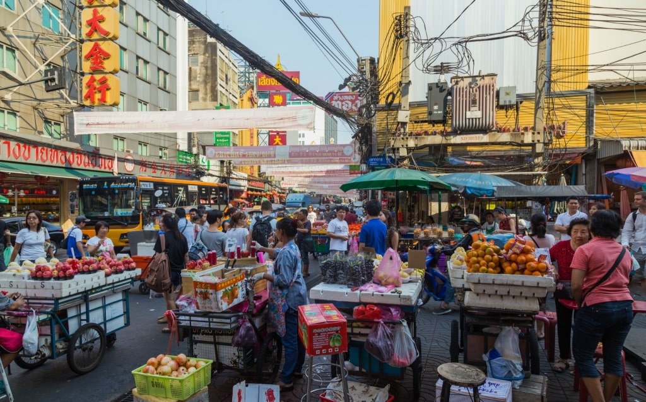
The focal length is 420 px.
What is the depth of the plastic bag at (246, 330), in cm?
409.0
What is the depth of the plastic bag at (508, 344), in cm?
398.4
